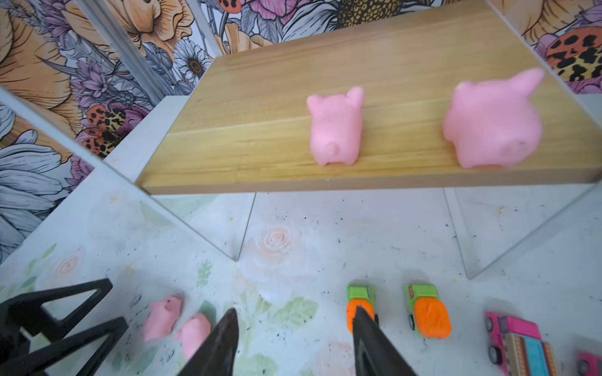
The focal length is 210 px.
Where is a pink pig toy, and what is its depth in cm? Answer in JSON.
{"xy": [492, 124], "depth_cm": 9.1}
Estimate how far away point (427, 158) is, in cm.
11.7
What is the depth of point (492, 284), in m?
0.214
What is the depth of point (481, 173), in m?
0.105
